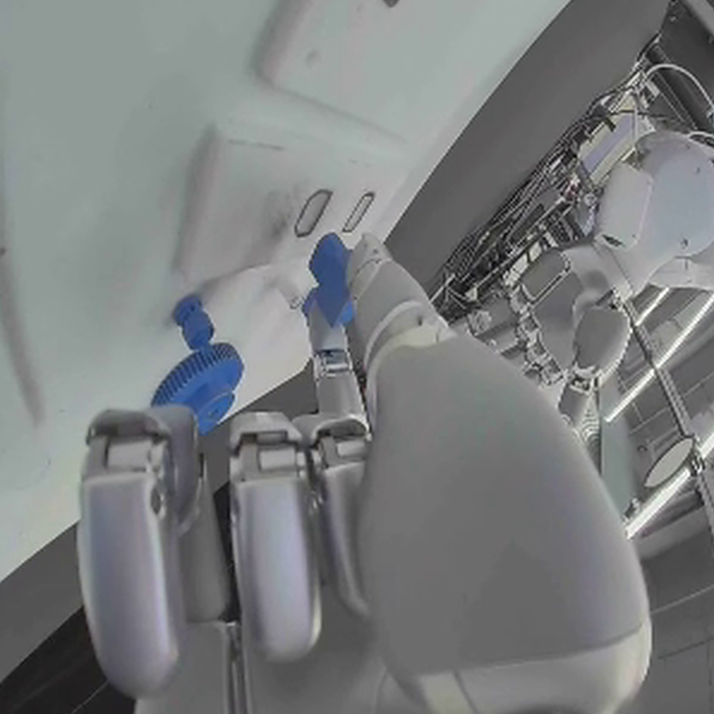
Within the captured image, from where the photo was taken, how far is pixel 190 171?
93 millimetres

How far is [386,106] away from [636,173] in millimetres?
180

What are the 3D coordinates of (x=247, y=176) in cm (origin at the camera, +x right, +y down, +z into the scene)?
(-3.9, -5.0, 10.3)

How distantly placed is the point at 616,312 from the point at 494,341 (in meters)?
0.114

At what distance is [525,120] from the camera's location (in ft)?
0.859

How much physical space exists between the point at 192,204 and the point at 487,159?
282 mm

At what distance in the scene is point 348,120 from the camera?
0.392 ft

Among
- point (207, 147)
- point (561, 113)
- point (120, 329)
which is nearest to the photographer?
point (207, 147)

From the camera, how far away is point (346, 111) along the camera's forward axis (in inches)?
4.39

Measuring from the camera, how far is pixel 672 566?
1.782 metres

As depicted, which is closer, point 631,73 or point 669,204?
point 669,204

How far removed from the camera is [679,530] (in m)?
1.886

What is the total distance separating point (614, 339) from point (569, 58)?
20.6 centimetres

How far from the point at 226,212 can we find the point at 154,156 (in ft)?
0.104

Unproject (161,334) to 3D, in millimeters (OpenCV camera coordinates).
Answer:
(-90, -9, 137)

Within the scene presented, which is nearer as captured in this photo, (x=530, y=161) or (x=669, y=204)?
(x=669, y=204)

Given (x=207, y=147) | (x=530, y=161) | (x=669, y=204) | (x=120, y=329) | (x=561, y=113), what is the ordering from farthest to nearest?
(x=530, y=161) → (x=561, y=113) → (x=669, y=204) → (x=120, y=329) → (x=207, y=147)

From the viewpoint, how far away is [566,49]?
0.608 ft

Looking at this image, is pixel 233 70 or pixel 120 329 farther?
pixel 120 329

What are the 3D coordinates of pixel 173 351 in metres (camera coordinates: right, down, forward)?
(-0.093, -0.003, 0.152)

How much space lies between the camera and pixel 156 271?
0.111 metres

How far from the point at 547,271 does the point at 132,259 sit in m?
0.287

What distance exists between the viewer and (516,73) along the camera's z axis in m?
0.177
